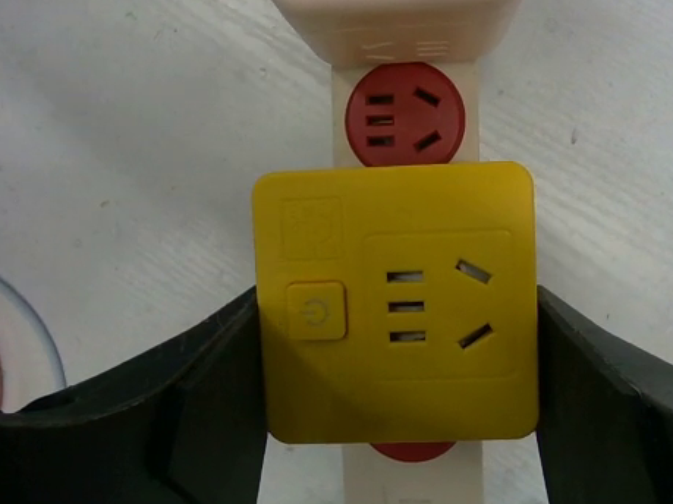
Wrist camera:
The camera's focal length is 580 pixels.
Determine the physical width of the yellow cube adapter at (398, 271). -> Approx. 0.06 m.
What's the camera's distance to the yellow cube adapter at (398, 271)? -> Approx. 0.12 m.
